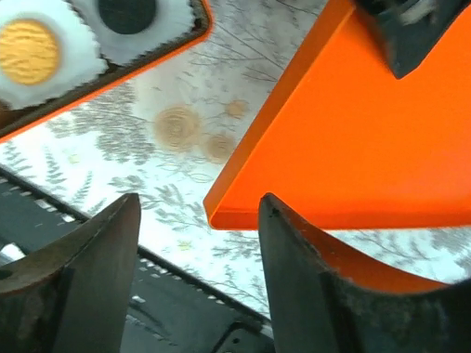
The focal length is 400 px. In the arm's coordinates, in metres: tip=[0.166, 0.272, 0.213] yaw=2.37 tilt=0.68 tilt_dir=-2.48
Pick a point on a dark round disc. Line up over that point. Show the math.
Dark round disc: pixel (126, 2)
Where the gripper would land: (174, 126)
Offset right in the picture ≈ -0.035 m
Offset up in the picture ≈ 0.099 m
Picture right, in the arm's axes = (cos(yaw), sin(yaw)) = (cos(2.37), sin(2.37)) = (-0.717, 0.697)
Picture up, in the arm's axes = (-sin(yaw), cos(yaw)) = (-0.697, -0.717)
Move = offset right * picture right + offset up * picture up = -0.035 * (-0.717, 0.697) + 0.099 * (-0.697, -0.717) = (-0.044, -0.095) m
New position = tip + move = (0.166, 0.272) + (-0.044, -0.095) = (0.122, 0.177) m
Distance to move = sqrt((-0.044)^2 + (-0.095)^2) = 0.105 m
Lined up to begin with (within 0.02 m)? 0.105 >= 0.02, so no
